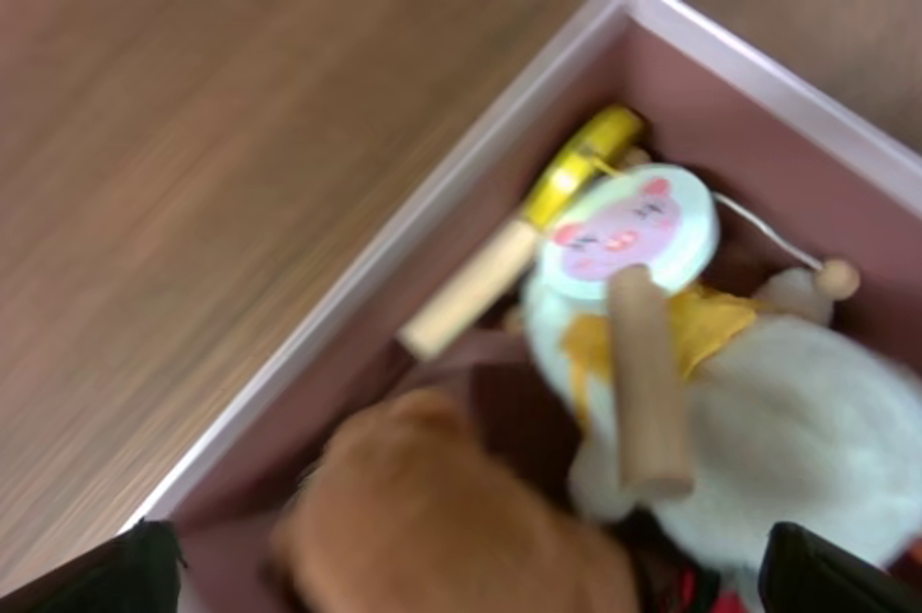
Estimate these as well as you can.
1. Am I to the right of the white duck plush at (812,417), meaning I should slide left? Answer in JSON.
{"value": false}
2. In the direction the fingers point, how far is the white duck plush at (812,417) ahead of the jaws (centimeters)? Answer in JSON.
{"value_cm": 5}
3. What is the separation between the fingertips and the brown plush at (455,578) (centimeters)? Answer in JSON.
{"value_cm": 5}
